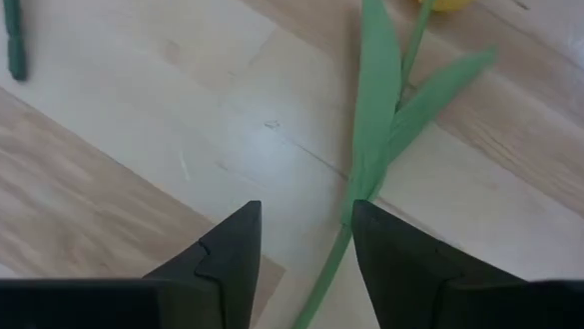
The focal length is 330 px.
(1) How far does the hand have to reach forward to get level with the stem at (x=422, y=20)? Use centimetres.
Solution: Estimated 7.3 centimetres.
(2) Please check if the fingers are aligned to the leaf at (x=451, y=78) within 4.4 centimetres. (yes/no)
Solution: no
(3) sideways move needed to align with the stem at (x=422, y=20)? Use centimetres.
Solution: 6.0 centimetres to the right.
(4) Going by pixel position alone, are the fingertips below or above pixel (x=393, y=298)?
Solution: The fingertips appear above pixel (x=393, y=298) in the image.
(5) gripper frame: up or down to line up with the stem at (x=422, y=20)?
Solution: For pointing at the stem at (x=422, y=20), the required vertical shift in the tool frame is up.
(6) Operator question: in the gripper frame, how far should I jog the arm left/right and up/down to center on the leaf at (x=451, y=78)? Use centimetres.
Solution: It's 7.1 centimetres to the right and 3.7 centimetres up.
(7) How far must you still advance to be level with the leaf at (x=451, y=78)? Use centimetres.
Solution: It's 5.8 centimetres.
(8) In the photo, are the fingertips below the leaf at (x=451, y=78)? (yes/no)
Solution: Yes.
